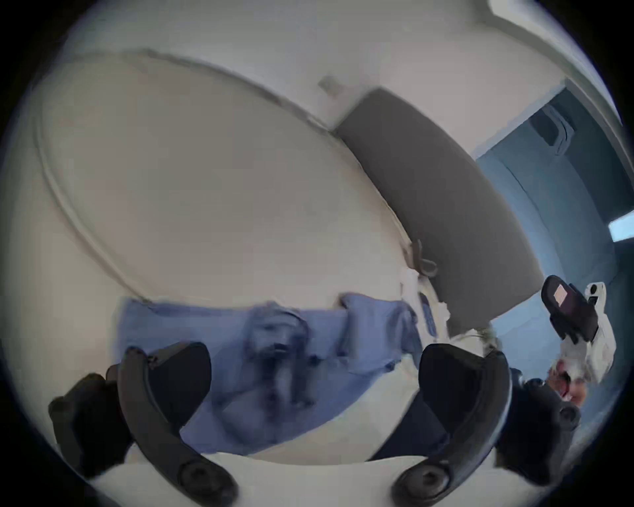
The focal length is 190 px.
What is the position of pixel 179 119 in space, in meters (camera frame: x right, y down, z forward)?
(-0.307, -0.301, 0.270)

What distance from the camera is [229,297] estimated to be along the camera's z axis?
201mm

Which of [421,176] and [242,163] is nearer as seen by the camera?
[242,163]

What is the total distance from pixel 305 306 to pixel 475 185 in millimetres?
849

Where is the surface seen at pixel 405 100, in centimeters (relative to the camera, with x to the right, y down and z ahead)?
(58.9, -102.4, 87.9)

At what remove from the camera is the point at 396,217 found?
0.873 meters

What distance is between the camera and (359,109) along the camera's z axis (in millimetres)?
1067

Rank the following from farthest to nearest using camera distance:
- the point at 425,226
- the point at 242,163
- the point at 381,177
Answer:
1. the point at 381,177
2. the point at 425,226
3. the point at 242,163

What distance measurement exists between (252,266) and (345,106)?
138.7cm

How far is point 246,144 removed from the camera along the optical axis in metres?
0.394

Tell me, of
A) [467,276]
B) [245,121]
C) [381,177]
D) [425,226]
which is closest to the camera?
[245,121]

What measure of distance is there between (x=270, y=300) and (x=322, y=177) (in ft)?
1.560

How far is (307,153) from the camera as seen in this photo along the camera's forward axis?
2.092 feet

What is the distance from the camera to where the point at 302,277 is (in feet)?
0.986

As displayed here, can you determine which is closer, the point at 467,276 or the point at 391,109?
the point at 467,276

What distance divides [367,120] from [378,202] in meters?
0.631

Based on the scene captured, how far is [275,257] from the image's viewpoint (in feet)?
0.933

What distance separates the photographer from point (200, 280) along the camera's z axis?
18.6cm

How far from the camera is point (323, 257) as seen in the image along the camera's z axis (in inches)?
14.35

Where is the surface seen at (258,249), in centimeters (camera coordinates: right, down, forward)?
(-8.7, -0.7, 26.8)

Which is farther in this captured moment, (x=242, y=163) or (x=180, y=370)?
(x=242, y=163)

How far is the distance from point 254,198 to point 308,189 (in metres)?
0.193

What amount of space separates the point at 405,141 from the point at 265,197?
35.92 inches
